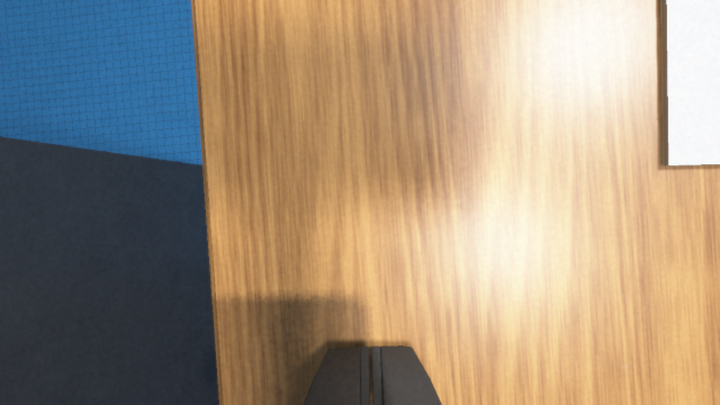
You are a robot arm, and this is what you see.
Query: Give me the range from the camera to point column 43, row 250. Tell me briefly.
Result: Roughly 20.5 inches from the viewpoint.
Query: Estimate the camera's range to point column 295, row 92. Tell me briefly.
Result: Looks like 4.7 inches.
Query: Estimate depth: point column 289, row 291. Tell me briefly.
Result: 4.7 inches or so.
